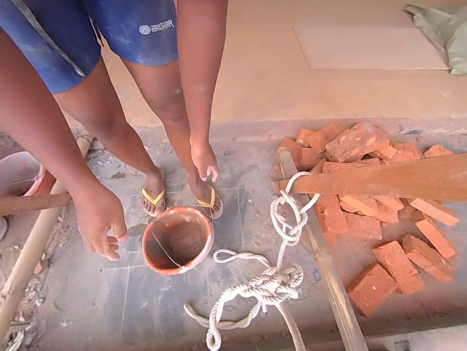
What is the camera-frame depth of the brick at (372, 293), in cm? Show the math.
Opposite edges: (387, 272), (353, 306)
True span across the line of sight: about 19.5 cm
Apparent span = sqrt((387 - 353)^2 + (306 - 272)^2) = 48 px
Focal length: about 200 px
Distance = focal length * true span / apparent span = 200 * 19.5 / 48 = 81.2 cm
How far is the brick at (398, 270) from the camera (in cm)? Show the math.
Opposite edges: (382, 244), (414, 292)
True span across the line of sight: about 24.8 cm
Apparent span = sqrt((414 - 382)^2 + (292 - 244)^2) = 58 px
Distance = focal length * true span / apparent span = 200 * 24.8 / 58 = 85.5 cm
